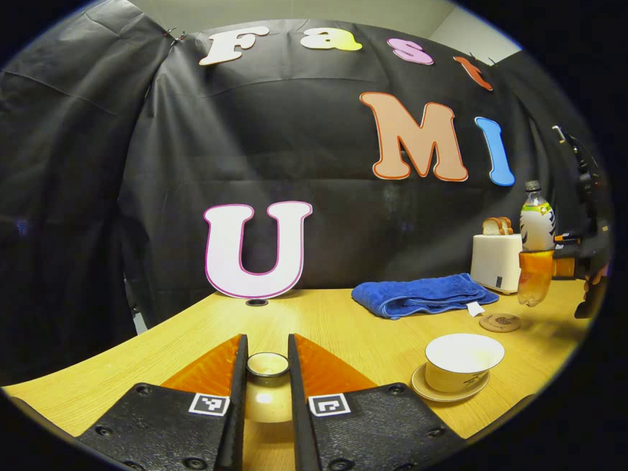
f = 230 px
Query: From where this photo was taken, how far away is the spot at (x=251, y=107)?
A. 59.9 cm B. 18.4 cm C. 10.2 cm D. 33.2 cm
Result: A
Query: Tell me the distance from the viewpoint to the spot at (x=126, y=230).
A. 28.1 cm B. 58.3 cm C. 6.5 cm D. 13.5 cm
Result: B
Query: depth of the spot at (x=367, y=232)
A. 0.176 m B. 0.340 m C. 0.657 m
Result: C
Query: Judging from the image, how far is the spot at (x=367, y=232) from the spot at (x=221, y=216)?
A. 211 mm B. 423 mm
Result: B
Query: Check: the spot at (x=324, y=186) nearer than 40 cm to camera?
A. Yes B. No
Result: B
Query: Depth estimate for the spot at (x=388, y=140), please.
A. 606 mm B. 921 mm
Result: A
